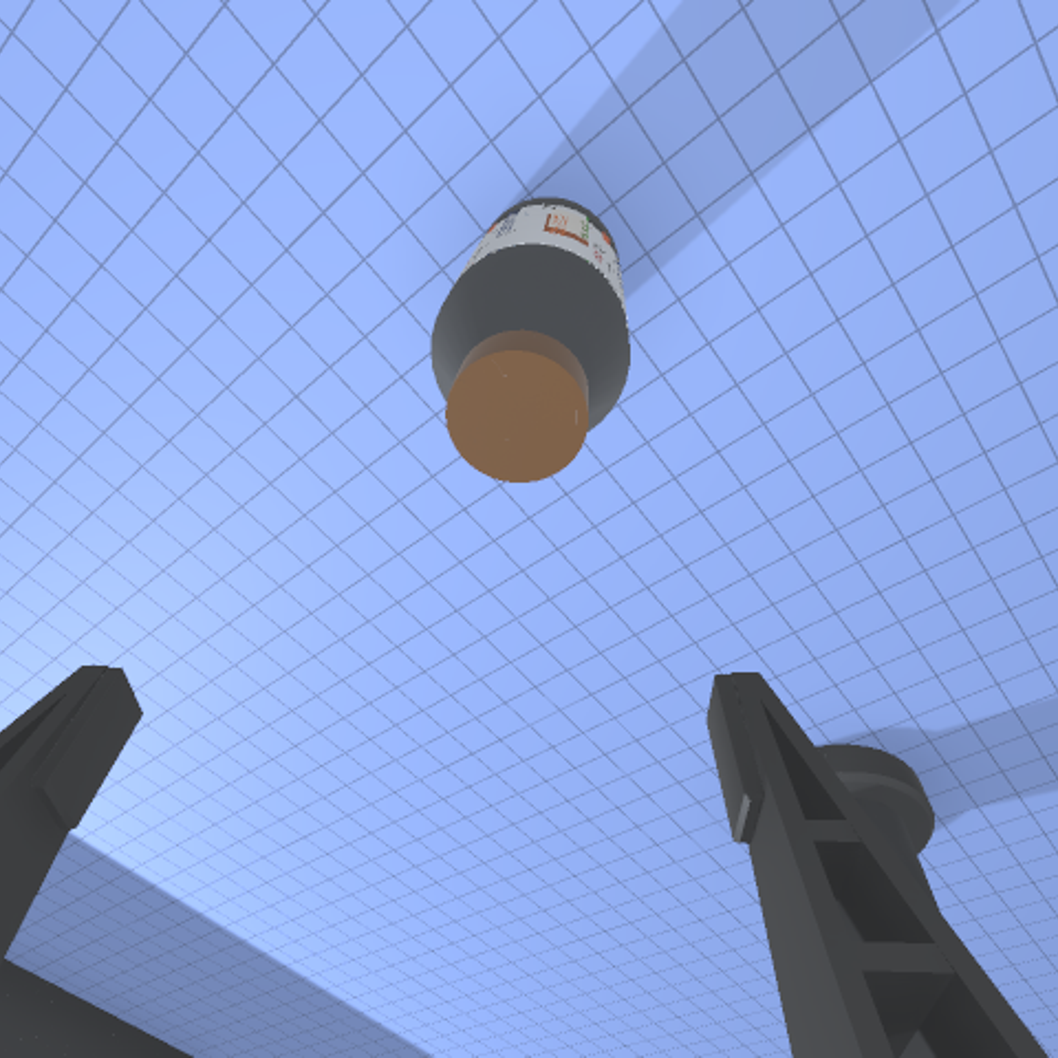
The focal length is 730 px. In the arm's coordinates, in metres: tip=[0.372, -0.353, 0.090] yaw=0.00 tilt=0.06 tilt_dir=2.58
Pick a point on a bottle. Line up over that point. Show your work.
Bottle: at (532, 340)
Going straight down, the gripper lands at: (495, 412)
Error right in the picture ~ 0.008 m
Error up in the picture ~ 0.013 m
Picture right, in the arm's axes = (cos(yaw), sin(yaw)) = (cos(0.00), sin(0.00)) = (1.000, 0.000)
Picture up, in the arm's axes = (-sin(yaw), cos(yaw)) = (0.000, 1.000)
Move = error right * picture right + error up * picture up = 0.008 * (1.000, 0.000) + 0.013 * (0.000, 1.000) = (0.008, 0.013) m
New position = tip + move = (0.372, -0.353) + (0.008, 0.013) = (0.380, -0.340) m
Length of the move = sqrt(0.008**2 + 0.013**2) = 0.015 m
Lined up before moving (within 0.02 m)? 0.015 < 0.02, so yes
